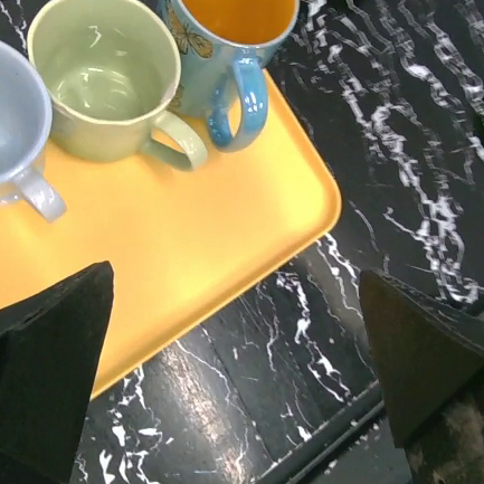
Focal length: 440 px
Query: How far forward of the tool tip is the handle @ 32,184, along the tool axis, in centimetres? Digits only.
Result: 8
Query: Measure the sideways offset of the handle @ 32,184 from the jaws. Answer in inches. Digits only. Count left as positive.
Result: +4
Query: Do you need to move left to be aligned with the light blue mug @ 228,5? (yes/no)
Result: yes
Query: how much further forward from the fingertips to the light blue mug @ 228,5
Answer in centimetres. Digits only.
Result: 24
